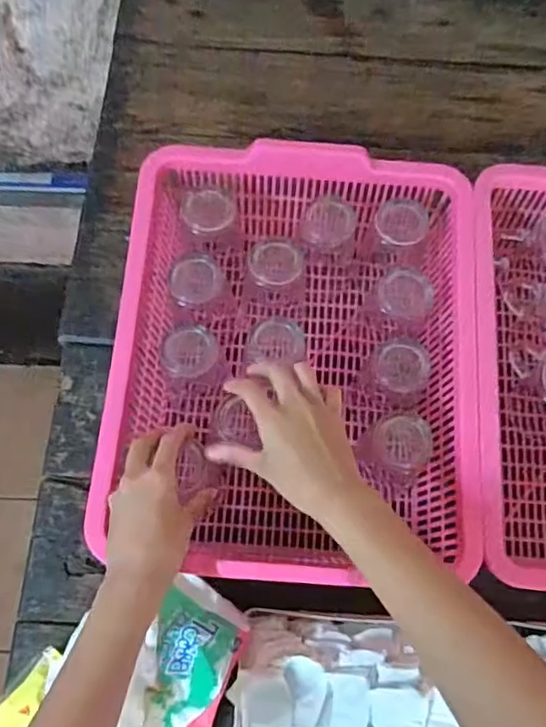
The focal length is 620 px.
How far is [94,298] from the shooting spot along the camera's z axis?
671 mm

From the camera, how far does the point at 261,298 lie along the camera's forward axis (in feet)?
1.933

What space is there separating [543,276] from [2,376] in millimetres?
1153

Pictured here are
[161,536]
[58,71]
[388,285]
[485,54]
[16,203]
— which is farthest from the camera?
[16,203]

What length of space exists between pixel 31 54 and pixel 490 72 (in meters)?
0.731

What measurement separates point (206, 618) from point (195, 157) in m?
0.414

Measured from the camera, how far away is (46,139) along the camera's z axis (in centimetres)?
124.7

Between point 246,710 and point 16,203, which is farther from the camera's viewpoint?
point 16,203

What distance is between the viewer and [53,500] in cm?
58.6

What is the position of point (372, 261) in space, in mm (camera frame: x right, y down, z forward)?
(95, -96, 601)

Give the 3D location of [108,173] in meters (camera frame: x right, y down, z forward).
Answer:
(-0.185, -0.211, 0.719)

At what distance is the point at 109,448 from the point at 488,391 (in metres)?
0.318

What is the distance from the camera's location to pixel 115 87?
30.11 inches

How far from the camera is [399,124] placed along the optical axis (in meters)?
0.774

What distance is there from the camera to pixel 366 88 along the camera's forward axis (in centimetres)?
78.2

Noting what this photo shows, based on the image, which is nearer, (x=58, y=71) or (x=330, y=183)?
(x=330, y=183)

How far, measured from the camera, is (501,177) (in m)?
0.614

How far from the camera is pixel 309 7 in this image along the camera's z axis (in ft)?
2.742

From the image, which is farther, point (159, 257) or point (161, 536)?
point (159, 257)

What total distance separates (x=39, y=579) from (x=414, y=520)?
0.354 meters

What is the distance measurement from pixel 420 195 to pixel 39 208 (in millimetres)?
1042

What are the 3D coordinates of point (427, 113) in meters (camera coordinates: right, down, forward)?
(0.186, -0.299, 0.775)

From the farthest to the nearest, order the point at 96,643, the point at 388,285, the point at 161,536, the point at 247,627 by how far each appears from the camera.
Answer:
the point at 388,285 > the point at 247,627 > the point at 161,536 > the point at 96,643
